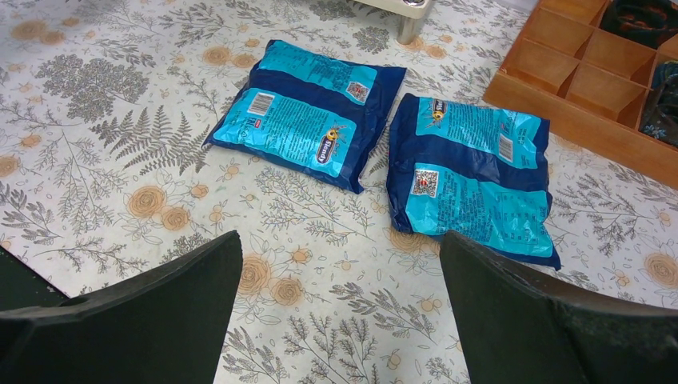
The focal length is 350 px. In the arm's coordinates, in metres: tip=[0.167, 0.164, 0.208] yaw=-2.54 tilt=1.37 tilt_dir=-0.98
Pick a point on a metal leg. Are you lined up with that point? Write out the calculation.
Metal leg: pixel (408, 27)
Going straight down, the gripper lands at: (334, 317)
Offset right in the image: about 0.103 m
Offset up in the image: about 0.397 m
Image right, in the arm's axes = (cos(yaw), sin(yaw)) = (cos(-2.54), sin(-2.54)) = (-0.824, -0.566)
Image up, in the arm's axes = (-sin(yaw), cos(yaw)) = (0.566, -0.824)
Move = offset right * image right + offset up * image up = 0.103 * (-0.824, -0.566) + 0.397 * (0.566, -0.824) = (0.140, -0.385) m
New position = tip + move = (0.167, 0.164) + (0.140, -0.385) = (0.307, -0.221) m
Length of the move = sqrt(0.140^2 + (-0.385)^2) = 0.410 m
Lined up (within 0.02 m)? 0.410 >= 0.02, so no
